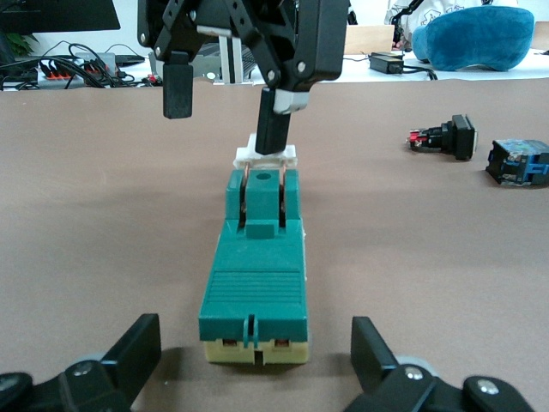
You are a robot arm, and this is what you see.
(1) Does the load switch at pixel <253, 275> lie closer than 0.8 in to the tips of the claw? (Y/N)
Solution: N
